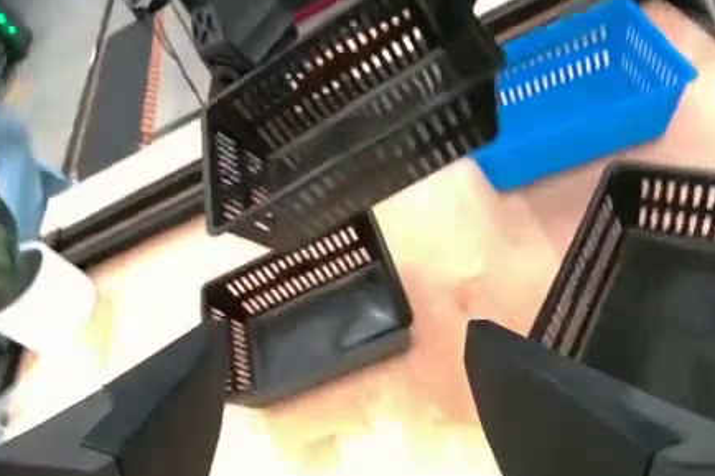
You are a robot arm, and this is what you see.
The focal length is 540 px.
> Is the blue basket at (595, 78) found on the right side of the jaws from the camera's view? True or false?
true
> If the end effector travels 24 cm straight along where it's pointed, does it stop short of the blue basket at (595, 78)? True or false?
true
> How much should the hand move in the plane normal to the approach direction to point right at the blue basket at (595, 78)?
right by 23.8 cm; up by 3.9 cm
